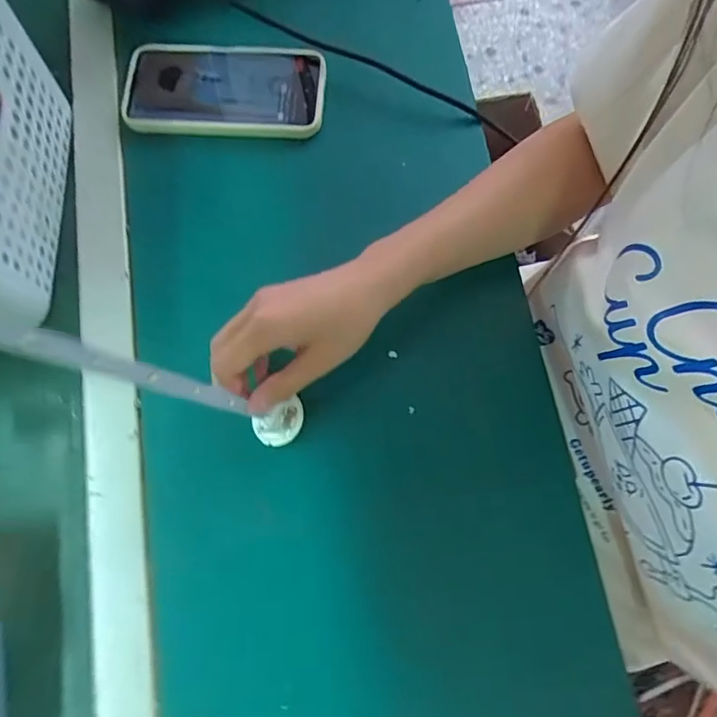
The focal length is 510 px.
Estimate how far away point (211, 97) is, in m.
0.408
